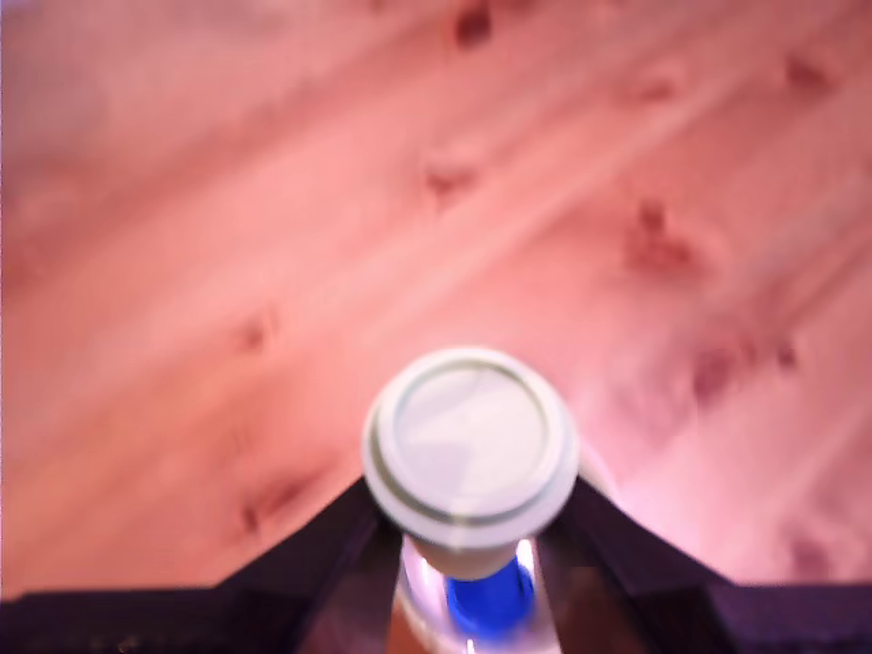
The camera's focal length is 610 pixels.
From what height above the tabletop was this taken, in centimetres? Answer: 29.2 centimeters
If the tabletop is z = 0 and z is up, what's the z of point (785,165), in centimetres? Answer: 0.0 centimeters
